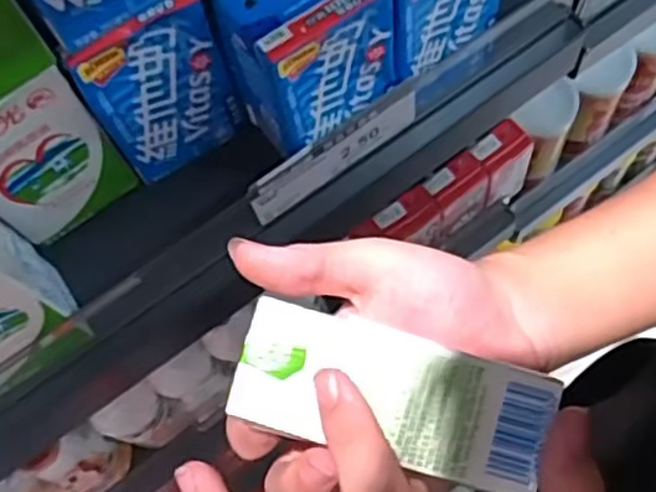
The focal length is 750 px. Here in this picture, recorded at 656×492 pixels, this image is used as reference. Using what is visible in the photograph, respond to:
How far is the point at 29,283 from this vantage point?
339 mm

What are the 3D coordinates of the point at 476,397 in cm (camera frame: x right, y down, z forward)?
(4.9, 5.0, 24.2)

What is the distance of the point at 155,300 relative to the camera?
390 mm

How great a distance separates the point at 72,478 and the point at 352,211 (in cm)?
30.9

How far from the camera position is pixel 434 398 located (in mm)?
242

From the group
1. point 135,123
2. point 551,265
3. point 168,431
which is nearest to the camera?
point 551,265

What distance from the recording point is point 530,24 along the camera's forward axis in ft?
1.40

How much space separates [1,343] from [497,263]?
0.23 metres

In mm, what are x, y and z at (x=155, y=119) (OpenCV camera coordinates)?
(-82, -60, 377)

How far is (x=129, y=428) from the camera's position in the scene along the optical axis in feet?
1.88

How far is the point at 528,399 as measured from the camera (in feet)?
0.79

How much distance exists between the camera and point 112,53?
330 mm

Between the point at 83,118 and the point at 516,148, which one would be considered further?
the point at 516,148

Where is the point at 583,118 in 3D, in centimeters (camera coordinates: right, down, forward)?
(23.4, -11.6, 67.5)

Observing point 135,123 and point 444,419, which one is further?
point 135,123

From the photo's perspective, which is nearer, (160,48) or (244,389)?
(244,389)

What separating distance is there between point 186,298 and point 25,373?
8.4cm

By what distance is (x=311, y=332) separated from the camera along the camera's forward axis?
0.25 metres

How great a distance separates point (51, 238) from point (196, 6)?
0.490 ft

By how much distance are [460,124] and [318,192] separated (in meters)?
0.10

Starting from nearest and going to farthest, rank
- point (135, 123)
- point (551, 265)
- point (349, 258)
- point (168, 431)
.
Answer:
point (349, 258) < point (551, 265) < point (135, 123) < point (168, 431)

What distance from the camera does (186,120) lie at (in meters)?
0.39

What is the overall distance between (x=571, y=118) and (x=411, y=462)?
46.2cm
